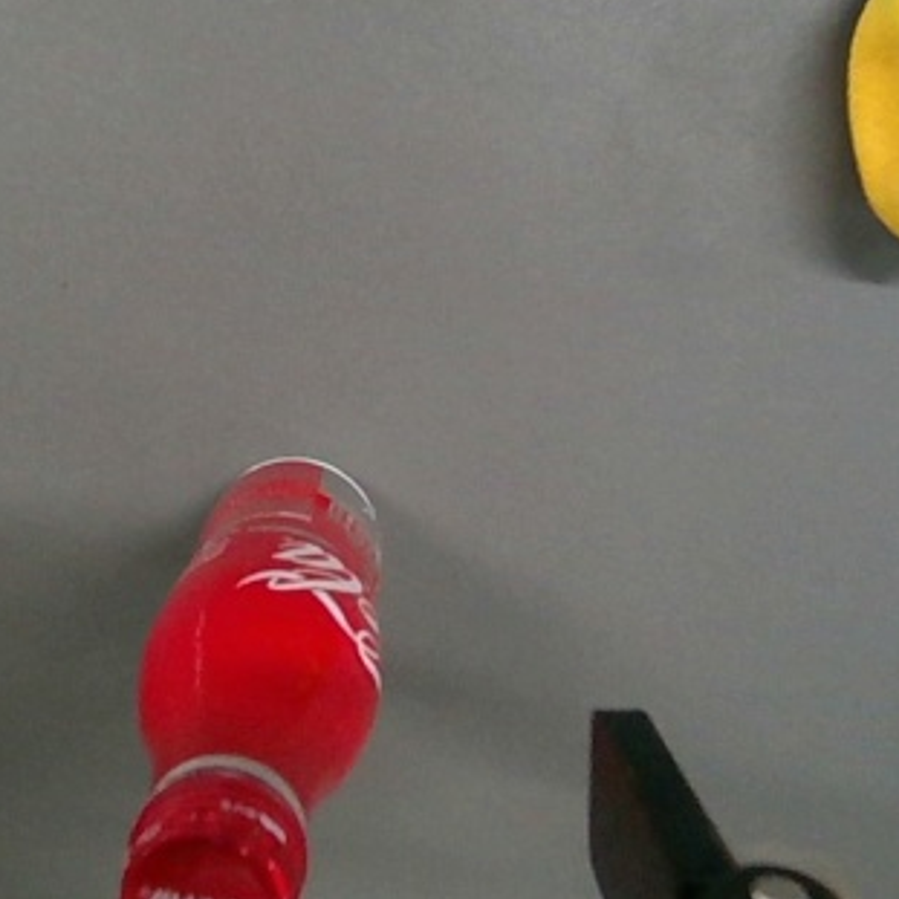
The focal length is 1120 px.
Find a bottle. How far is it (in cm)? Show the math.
Location: (264, 651)
Edge pixels: (140, 712), (367, 732)
Apparent size = √((367 - 140)² + (732 - 712)²) = 228 px
Real size ≈ 4.3 cm
Depth = focal length · real size / apparent size = 1120 · 4.3 / 228 = 21.1 cm
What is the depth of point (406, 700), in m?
0.350
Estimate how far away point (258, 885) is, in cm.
15.4
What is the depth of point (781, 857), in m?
0.354
